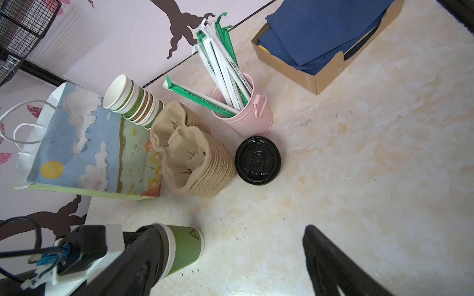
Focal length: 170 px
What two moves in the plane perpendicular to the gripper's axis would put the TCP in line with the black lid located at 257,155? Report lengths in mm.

right by 60 mm; down by 92 mm

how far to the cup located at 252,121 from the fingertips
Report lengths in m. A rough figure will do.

0.24 m

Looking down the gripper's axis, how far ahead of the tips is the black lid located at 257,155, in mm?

230 mm

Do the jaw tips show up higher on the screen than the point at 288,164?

no

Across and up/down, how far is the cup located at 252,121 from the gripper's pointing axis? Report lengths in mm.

right by 46 mm; down by 25 mm

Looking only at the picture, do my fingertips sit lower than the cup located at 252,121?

yes

